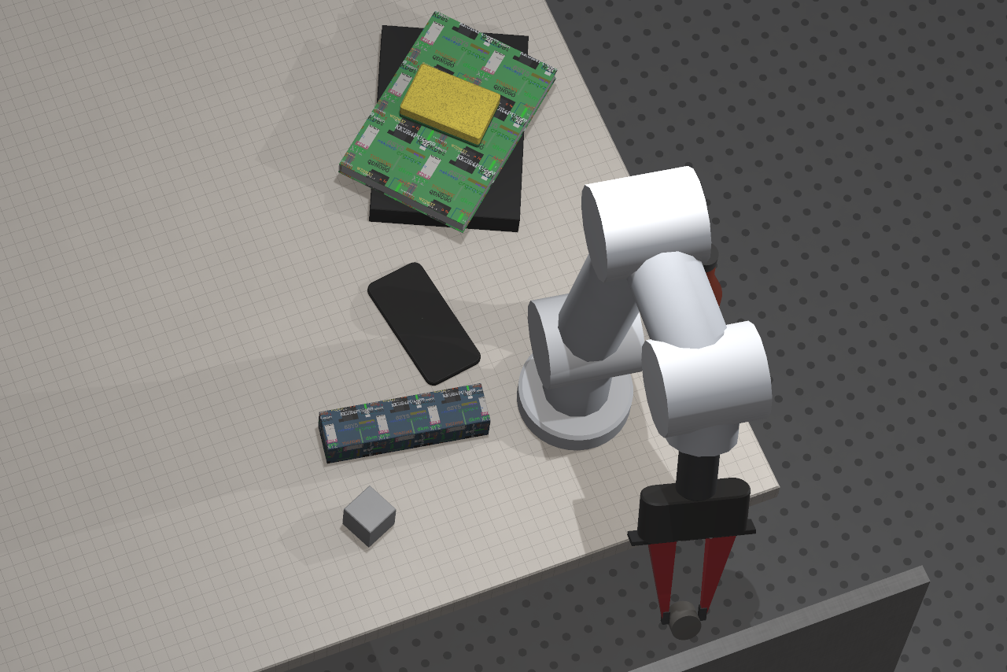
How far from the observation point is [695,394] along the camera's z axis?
422.1 centimetres

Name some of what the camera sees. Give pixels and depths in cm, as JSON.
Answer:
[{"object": "phone", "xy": [423, 323], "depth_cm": 485.4}, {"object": "book", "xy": [436, 157], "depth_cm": 490.5}]

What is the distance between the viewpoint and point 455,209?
4875 millimetres

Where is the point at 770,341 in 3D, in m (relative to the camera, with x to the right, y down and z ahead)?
(0.364, 0.008, 5.688)

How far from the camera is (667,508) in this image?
4336 millimetres

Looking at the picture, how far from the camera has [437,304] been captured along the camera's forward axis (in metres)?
4.867

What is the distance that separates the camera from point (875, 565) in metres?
5.547

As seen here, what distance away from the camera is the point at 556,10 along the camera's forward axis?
5904 mm

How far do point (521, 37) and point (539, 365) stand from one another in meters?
0.501

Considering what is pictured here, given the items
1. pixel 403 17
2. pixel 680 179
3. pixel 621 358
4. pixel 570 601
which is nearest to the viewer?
pixel 680 179

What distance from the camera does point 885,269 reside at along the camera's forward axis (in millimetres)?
5752

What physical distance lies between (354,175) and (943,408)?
112.0cm

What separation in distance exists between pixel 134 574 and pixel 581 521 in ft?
1.677

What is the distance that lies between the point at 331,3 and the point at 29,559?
0.813m

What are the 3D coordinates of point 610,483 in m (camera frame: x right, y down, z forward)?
(0.122, 0.169, 4.787)

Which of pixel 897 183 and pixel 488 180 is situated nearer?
pixel 488 180

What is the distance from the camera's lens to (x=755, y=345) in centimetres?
423.9

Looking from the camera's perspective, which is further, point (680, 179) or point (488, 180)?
point (488, 180)
